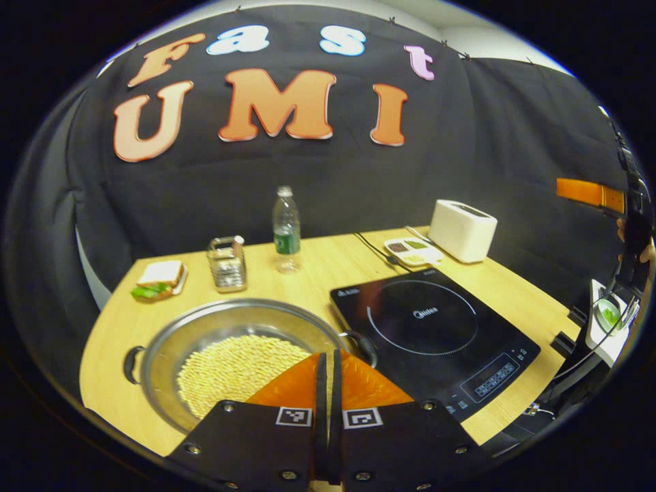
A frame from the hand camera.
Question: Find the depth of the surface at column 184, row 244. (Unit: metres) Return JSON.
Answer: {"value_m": 0.669}

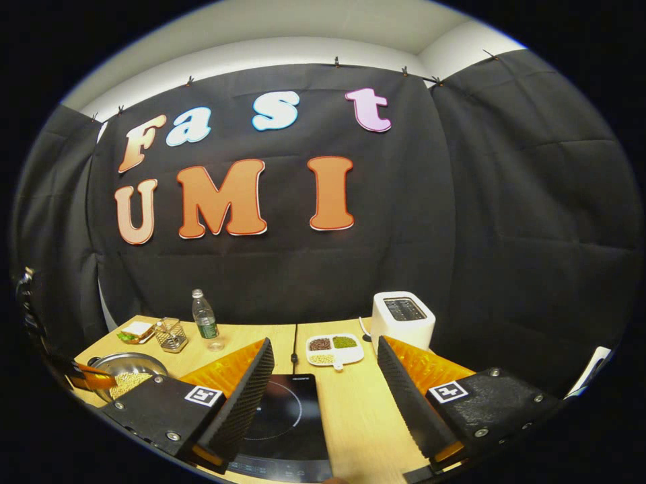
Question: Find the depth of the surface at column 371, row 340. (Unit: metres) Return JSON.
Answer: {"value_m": 0.547}

